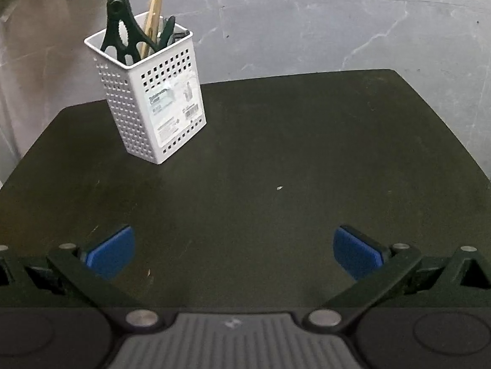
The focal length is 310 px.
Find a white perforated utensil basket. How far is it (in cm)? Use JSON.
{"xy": [154, 97], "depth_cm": 36.0}
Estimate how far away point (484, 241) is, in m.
0.23
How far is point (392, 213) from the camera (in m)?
0.29
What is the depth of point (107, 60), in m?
0.33
